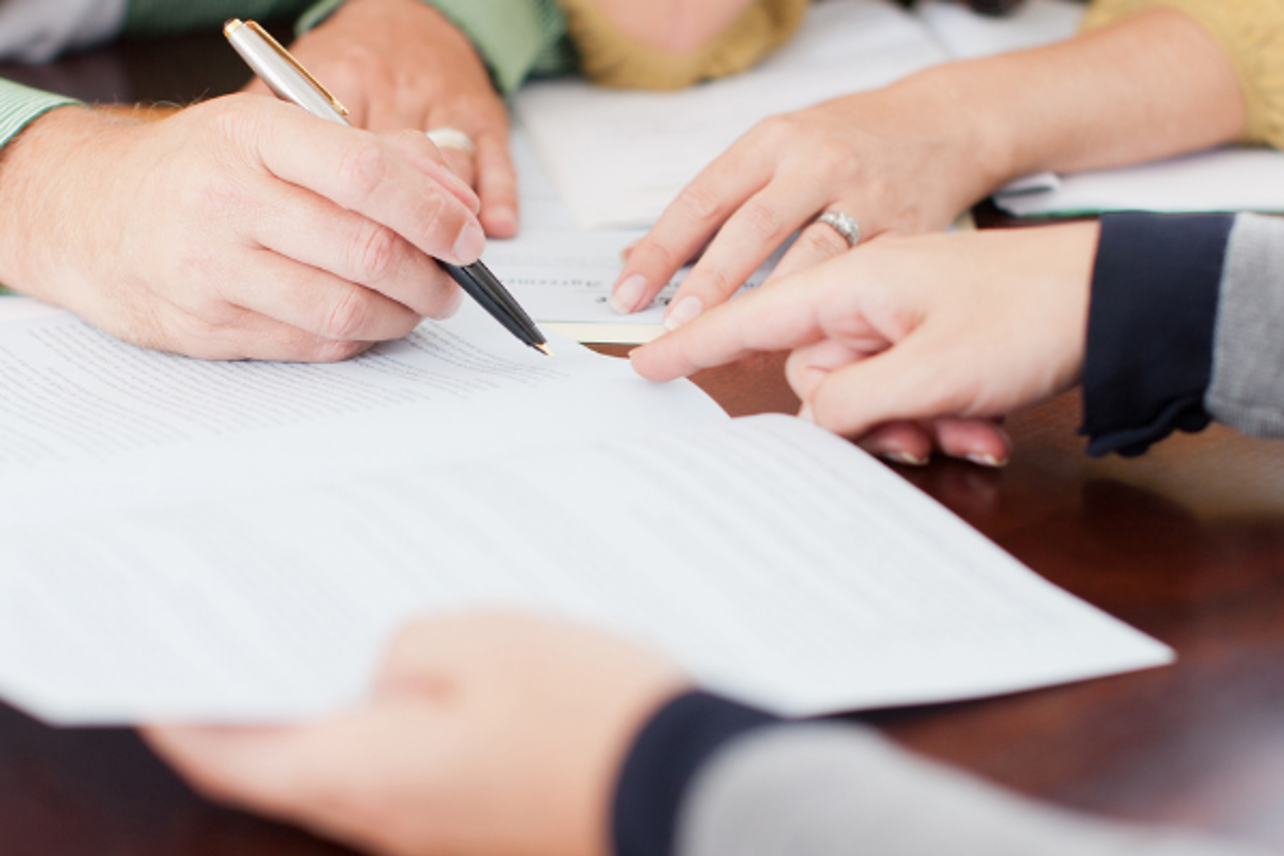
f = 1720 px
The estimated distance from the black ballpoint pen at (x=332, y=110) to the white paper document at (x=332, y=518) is 19.2 centimetres.
